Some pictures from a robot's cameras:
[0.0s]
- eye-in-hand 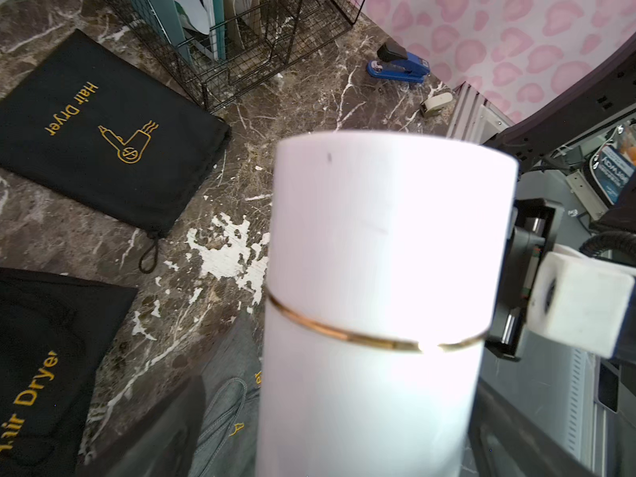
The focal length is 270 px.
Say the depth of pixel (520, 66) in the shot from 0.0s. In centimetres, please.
About 60.4 centimetres.
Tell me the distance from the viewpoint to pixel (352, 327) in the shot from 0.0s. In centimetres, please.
About 5.5 centimetres.
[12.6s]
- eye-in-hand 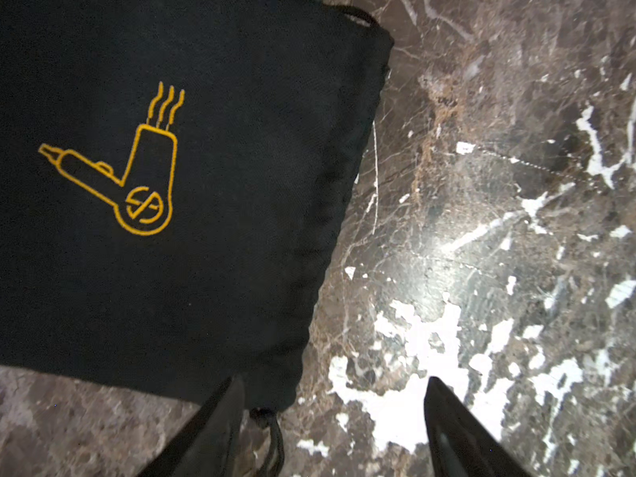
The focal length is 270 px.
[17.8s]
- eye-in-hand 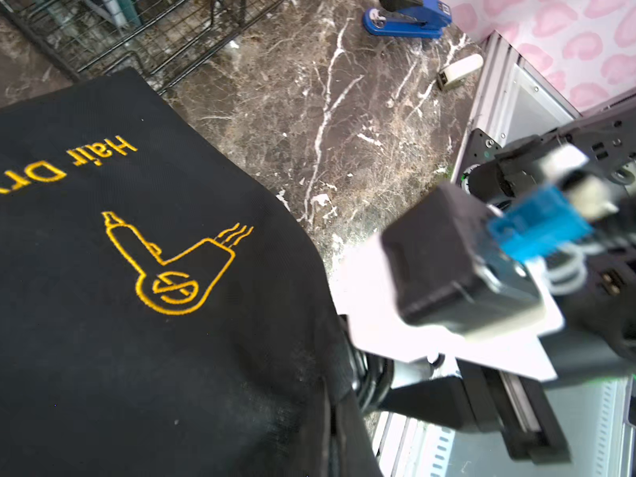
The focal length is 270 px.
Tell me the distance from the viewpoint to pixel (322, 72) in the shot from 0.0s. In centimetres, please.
About 53.5 centimetres.
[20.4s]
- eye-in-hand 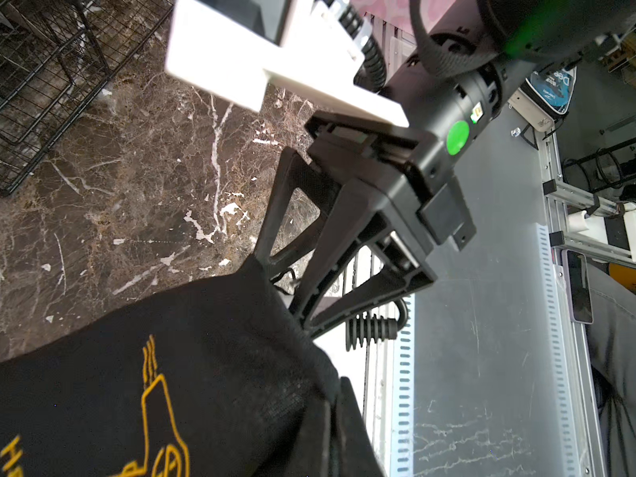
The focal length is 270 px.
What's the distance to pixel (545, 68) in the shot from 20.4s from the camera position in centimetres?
About 11.3 centimetres.
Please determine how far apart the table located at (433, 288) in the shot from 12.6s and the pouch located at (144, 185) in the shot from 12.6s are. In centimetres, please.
About 16.9 centimetres.
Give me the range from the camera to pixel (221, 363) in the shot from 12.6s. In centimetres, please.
About 14.3 centimetres.
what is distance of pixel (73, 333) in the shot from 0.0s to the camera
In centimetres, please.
About 29.0 centimetres.
